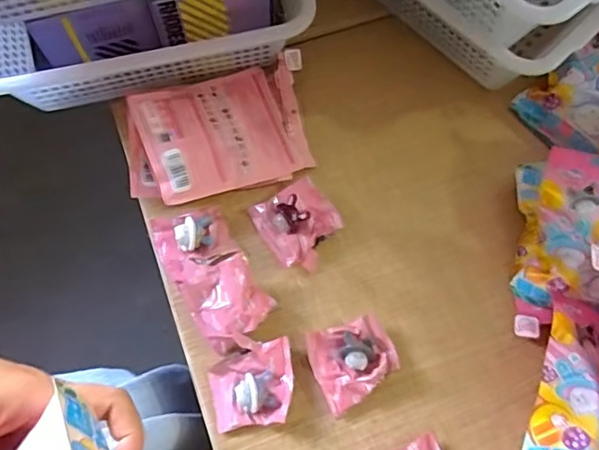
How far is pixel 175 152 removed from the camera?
0.55m

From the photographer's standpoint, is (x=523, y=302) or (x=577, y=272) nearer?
(x=577, y=272)

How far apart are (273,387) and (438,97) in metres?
0.37

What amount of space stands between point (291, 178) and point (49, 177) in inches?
40.28

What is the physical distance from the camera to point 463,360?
1.740ft

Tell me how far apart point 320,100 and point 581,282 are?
0.32 meters

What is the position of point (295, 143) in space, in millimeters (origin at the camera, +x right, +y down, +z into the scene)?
(-5, -88, 589)

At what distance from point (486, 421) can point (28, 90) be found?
540 mm

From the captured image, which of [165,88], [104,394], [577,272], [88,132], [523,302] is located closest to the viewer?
[104,394]

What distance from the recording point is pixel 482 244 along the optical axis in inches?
22.35

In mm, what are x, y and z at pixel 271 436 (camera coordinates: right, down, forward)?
(-26, 195, 503)

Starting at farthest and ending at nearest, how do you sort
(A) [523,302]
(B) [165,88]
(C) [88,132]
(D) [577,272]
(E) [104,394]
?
1. (C) [88,132]
2. (B) [165,88]
3. (A) [523,302]
4. (D) [577,272]
5. (E) [104,394]

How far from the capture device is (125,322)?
126.9 centimetres

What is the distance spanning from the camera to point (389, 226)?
0.58m

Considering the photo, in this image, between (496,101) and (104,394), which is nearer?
(104,394)

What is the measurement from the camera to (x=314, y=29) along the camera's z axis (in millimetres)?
648

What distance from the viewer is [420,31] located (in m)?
0.63

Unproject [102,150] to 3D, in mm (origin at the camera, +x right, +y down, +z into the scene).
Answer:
(-504, -192, 1396)

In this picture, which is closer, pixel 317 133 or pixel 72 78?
pixel 72 78

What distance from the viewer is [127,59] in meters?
0.52

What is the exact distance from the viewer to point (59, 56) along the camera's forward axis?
1.795ft

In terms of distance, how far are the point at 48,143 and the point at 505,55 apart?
123.8cm

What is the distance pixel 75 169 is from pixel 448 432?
1.18m
